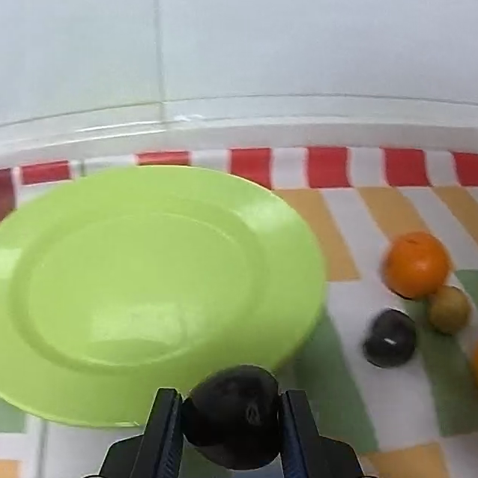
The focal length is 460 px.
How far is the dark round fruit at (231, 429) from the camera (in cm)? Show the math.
Physical size ≈ 2.6 cm
Opposite edges: (228, 369), (234, 469)
Size in pixels = sqrt((234 - 228)^2 + (469 - 369)^2) = 100 px
Depth = focal length * physical size / size in pixels = 460 * 2.6 / 100 = 12.0 cm
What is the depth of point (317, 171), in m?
0.36
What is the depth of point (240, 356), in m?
0.22
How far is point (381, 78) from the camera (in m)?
0.35
